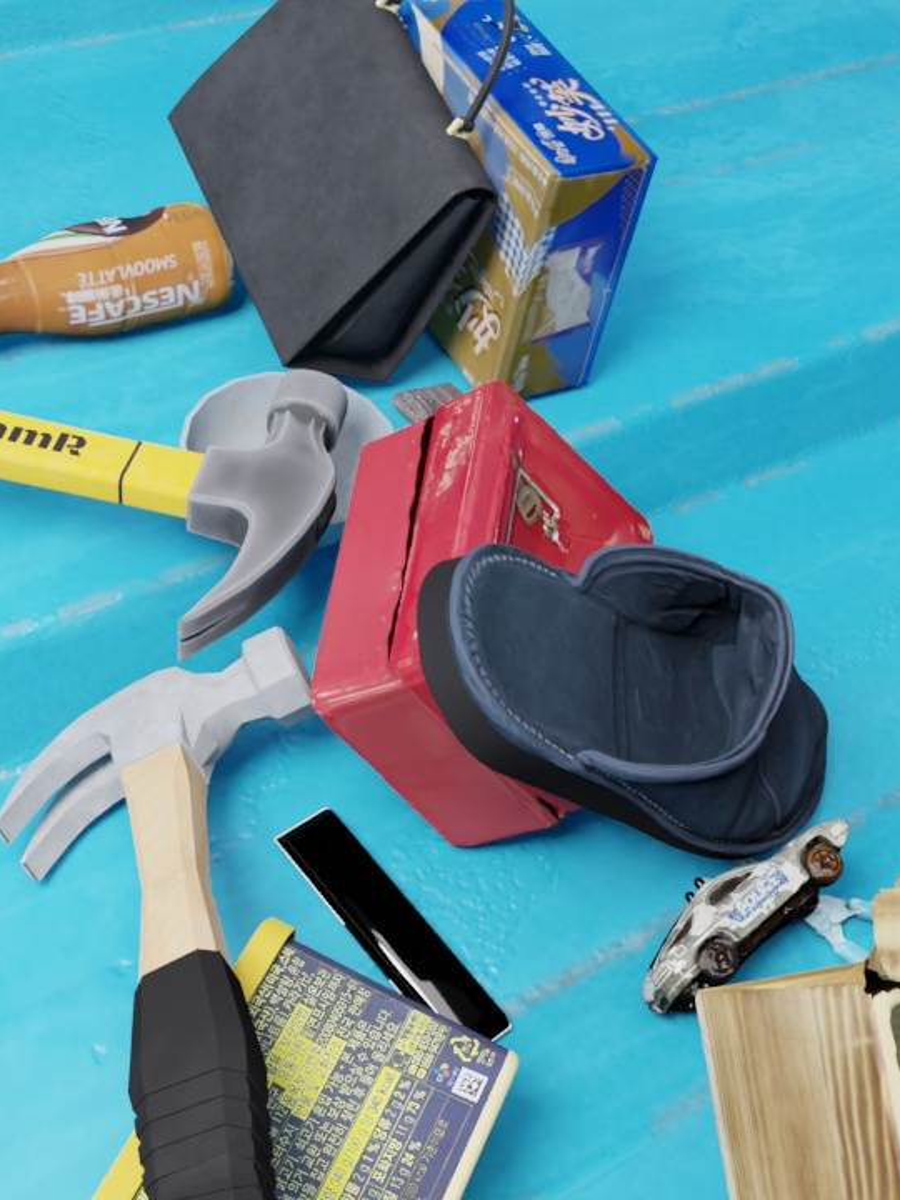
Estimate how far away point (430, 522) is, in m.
0.604
